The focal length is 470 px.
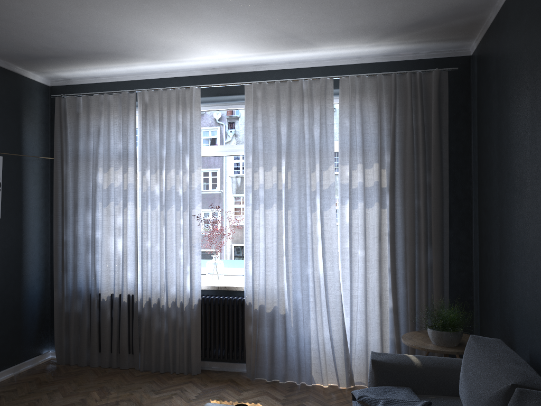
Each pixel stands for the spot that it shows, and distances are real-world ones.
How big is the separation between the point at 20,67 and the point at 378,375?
4312 mm

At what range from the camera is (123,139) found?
15.4 ft

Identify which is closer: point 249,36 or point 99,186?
point 249,36

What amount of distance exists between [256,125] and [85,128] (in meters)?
1.81

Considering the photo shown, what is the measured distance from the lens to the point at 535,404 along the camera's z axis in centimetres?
185

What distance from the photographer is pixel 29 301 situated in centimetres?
477

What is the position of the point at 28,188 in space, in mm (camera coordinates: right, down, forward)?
(-2467, -219, 4771)

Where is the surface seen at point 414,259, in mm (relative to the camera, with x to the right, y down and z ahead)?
(1251, 427, 4056)

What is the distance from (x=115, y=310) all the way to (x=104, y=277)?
34 centimetres

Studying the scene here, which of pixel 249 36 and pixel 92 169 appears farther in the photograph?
pixel 92 169

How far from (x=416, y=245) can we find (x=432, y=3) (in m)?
1.92

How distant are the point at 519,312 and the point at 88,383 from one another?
3617mm

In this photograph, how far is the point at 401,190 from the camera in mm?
4134

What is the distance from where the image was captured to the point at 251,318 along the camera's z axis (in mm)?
4404

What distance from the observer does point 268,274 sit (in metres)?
4.33

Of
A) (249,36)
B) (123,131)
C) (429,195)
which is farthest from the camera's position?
(123,131)

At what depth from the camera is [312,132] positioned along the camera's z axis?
4.26 m

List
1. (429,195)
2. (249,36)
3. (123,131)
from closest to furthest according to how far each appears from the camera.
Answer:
(249,36) → (429,195) → (123,131)

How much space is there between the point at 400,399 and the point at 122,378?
282cm

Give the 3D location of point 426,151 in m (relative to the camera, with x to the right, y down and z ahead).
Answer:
(1.35, -0.51, 4.06)

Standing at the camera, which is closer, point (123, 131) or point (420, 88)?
point (420, 88)

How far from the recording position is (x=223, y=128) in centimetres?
489

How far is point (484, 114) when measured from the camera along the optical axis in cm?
372
